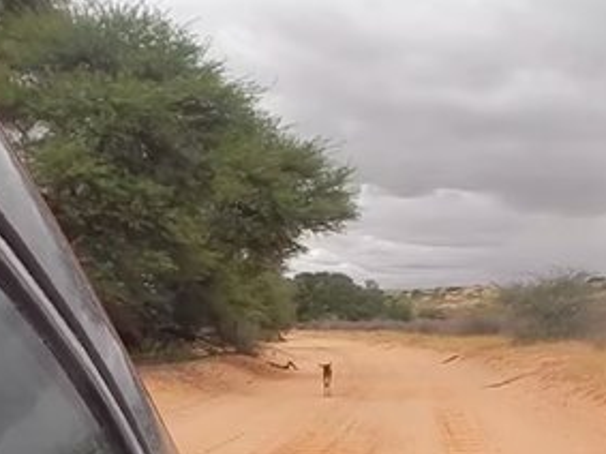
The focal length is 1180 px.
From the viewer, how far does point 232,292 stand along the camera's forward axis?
104 ft

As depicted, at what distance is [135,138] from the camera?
23.8m

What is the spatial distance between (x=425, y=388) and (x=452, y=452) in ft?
40.2

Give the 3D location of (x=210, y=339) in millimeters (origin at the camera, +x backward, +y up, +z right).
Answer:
(-32588, -3110, -2546)

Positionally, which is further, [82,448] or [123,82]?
[123,82]

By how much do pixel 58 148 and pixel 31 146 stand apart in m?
0.99

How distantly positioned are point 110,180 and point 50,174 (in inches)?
44.5

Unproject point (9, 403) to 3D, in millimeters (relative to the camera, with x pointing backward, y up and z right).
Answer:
(-1480, -222, -369)

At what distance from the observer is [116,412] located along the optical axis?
1.70 m

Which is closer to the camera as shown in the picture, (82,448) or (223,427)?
(82,448)

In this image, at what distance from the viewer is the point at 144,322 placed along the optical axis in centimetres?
2724

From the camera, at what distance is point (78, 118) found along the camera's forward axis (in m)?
23.0

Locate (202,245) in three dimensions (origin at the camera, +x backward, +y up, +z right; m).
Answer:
(-26.71, -0.41, -2.27)

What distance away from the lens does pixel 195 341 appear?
1233 inches

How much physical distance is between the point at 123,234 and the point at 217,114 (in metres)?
4.09

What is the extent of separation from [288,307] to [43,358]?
4303 centimetres

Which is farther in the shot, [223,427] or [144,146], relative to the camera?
[144,146]

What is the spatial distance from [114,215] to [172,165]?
7.00ft

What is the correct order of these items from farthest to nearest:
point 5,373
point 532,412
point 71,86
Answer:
point 71,86 > point 532,412 > point 5,373

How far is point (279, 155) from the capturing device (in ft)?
99.3

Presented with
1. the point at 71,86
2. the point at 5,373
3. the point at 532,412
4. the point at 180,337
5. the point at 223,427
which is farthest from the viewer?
the point at 180,337

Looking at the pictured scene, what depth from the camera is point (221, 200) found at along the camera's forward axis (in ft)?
92.8

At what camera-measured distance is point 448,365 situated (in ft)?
126
